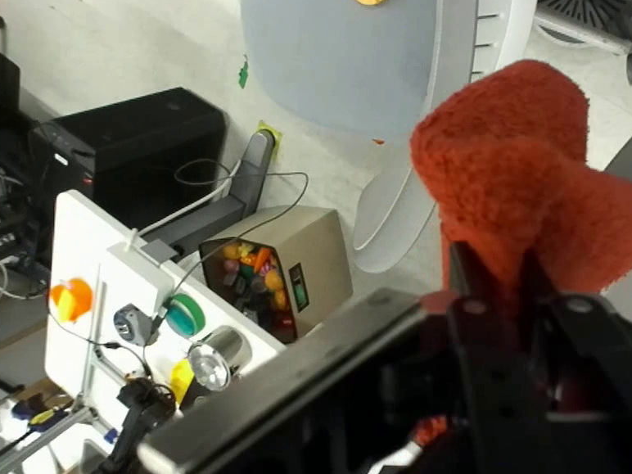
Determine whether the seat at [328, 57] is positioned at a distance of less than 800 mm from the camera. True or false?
False.

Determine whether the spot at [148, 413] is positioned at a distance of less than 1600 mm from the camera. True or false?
True.

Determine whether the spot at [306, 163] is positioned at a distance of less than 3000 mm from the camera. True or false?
True.

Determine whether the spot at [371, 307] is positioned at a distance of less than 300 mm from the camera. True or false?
True.

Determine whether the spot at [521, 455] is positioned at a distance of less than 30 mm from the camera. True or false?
False.

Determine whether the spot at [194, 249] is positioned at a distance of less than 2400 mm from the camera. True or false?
True.

